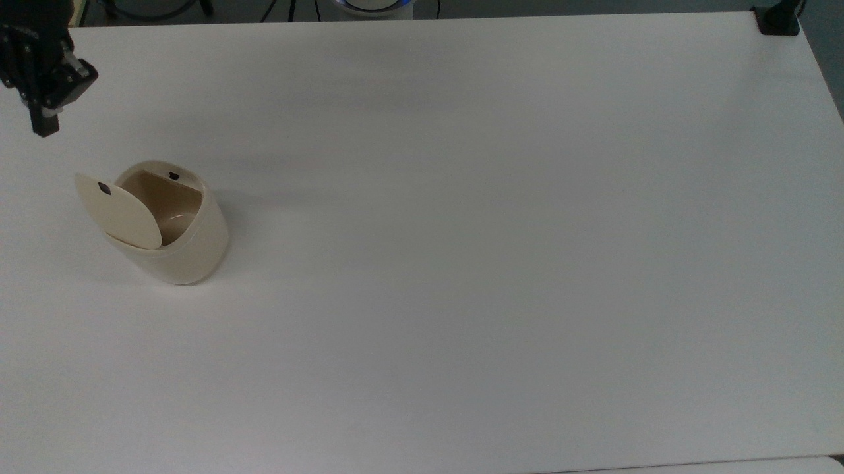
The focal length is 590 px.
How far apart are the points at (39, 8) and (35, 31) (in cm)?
3.0
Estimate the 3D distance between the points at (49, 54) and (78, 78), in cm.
3.1
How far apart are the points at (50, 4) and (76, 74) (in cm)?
6.1
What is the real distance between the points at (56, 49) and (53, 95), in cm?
5.0
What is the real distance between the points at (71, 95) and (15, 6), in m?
0.090
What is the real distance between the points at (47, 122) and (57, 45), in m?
0.099
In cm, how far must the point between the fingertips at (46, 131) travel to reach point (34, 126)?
1.5
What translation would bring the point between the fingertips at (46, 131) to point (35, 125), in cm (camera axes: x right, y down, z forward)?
-0.2, -0.3, -1.5
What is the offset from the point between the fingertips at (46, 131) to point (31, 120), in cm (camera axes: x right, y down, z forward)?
-0.4, -0.8, -1.8
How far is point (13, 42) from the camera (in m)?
0.544
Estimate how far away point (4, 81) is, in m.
0.578
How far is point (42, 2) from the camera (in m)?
0.505
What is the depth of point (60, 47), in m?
0.540
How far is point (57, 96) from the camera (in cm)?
56.1
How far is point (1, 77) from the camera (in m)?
0.576
